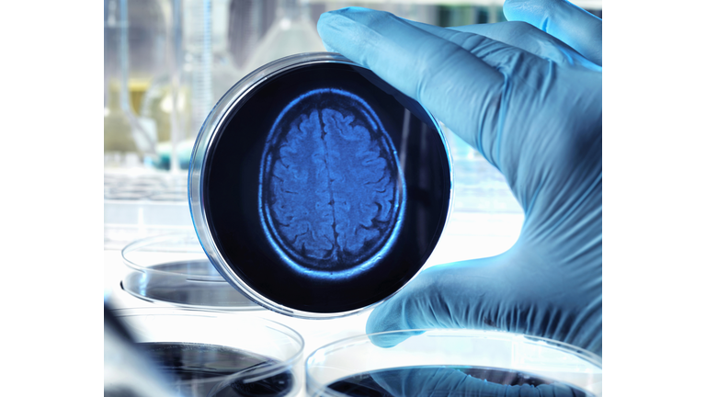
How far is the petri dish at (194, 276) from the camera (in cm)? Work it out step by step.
Edge pixels: (121, 252), (262, 307)
Actual size ≈ 5.7 cm
Size in pixels = sqrt((262 - 121)^2 + (307 - 252)^2) = 151 px
Focal length ≈ 1420 px
Distance from the camera = focal length * actual size / size in pixels = 1420 * 5.7 / 151 = 53.6 cm
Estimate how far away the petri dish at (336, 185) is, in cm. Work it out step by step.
Edge pixels: (320, 52), (320, 317)
Actual size ≈ 9.0 cm
Size in pixels = 317 - 52 = 265 px
Distance from the camera = focal length * actual size / size in pixels = 1420 * 9.0 / 265 = 48.2 cm
